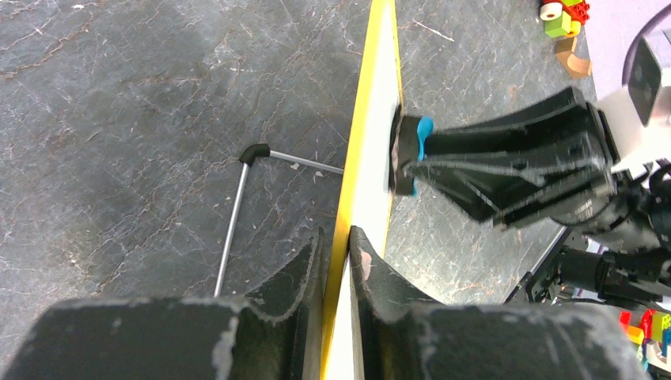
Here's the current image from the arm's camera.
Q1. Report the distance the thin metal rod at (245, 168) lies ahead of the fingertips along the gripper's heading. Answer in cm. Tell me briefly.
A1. Around 11.1 centimeters forward.

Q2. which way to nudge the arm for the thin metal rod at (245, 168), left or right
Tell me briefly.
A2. Hmm, left.

